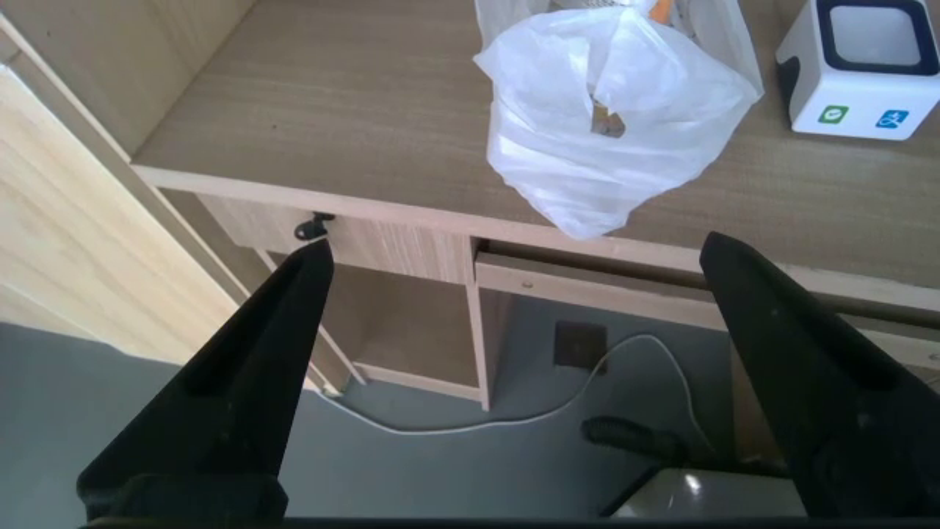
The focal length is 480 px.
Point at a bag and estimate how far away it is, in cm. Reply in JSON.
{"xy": [619, 110], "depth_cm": 27.2}
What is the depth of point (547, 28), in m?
0.264
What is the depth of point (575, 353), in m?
1.050
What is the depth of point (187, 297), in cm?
66.2
